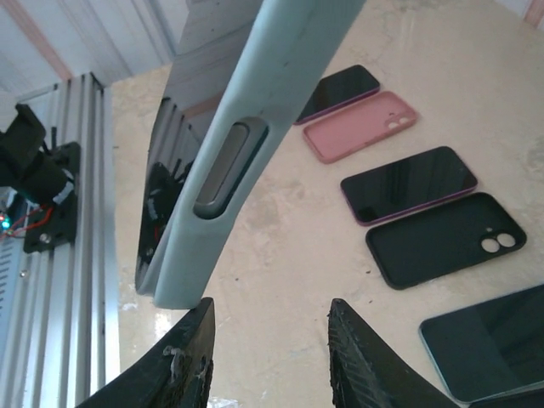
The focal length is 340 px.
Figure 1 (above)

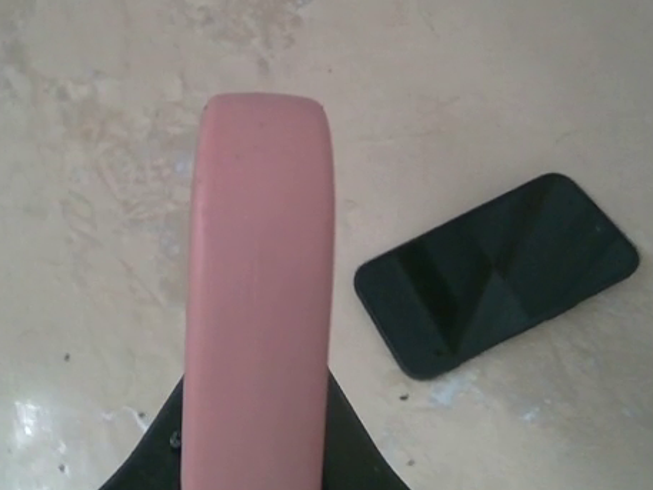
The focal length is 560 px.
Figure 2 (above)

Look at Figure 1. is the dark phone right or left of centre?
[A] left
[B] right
B
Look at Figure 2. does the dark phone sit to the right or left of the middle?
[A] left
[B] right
B
